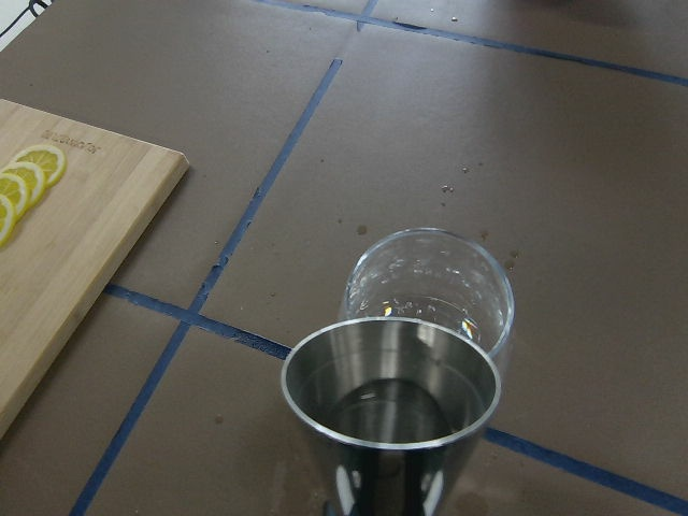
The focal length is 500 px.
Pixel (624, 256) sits 405 mm from the camera.
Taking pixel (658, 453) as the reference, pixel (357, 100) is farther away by 179 mm.
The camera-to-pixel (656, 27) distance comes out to 528 mm.
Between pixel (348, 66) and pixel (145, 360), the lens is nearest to pixel (145, 360).
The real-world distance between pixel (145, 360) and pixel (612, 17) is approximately 584 mm.
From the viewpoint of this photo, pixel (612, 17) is 541 mm away.
